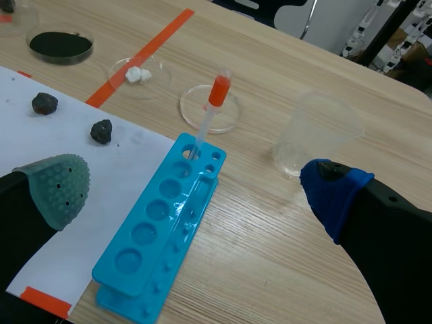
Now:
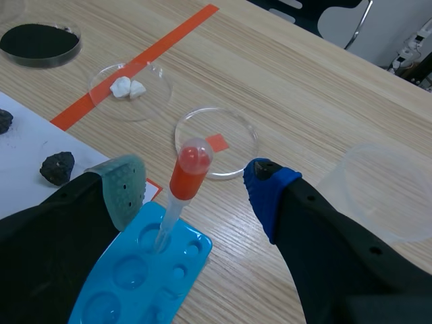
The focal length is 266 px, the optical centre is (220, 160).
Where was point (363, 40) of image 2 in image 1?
[315, 33]
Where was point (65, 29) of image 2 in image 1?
[77, 34]
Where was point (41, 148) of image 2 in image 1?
[83, 121]
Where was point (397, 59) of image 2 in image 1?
[346, 48]
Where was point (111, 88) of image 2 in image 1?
[126, 75]
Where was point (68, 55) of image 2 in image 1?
[86, 54]
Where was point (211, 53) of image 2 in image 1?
[195, 46]
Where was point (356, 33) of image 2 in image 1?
[307, 26]
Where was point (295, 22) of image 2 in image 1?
[255, 20]
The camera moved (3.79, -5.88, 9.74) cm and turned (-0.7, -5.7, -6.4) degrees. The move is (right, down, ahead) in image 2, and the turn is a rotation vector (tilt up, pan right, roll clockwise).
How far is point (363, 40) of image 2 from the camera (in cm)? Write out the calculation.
Same point in image 1: (315, 33)
Lens distortion: small
Without the rotation = (315, 33) rotated by (0.7, 5.7, 6.4) degrees = (361, 37)
Parallax in y = 37 - 40 = -3 px, too small to triangulate
Estimated depth ≈ 151.9 cm
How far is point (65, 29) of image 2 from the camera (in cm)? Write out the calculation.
Same point in image 1: (77, 34)
Lens distortion: small
Without the rotation = (77, 34) rotated by (0.7, 5.7, 6.4) degrees = (123, 22)
Parallax in x = 123 - 65 = 58 px
Pixels from centre = 123 - 220 = -97 px
Depth = (focal length · move right - pixels from centre · move ahead) / parallax = (266 · 3.79 - (-97) · 9.74) / 58 = (1008.14 - (-944.78)) / 58 = 1952.92 / 58 = 33.7 cm
